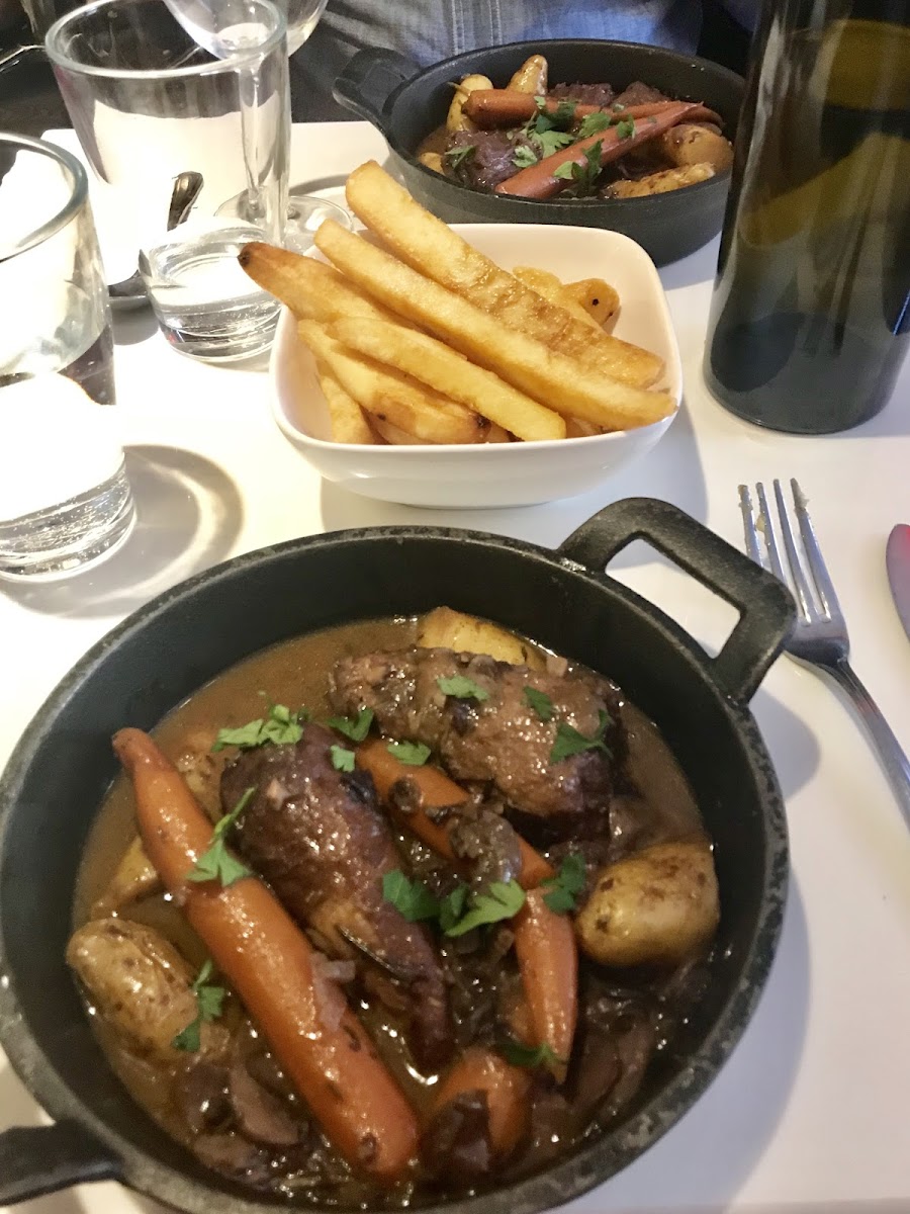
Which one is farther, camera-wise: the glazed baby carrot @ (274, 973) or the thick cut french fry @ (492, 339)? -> thick cut french fry
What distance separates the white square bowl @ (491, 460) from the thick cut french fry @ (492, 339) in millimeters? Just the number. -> 38
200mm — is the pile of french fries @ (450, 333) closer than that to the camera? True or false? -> False.
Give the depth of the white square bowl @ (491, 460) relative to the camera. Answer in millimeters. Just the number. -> 400
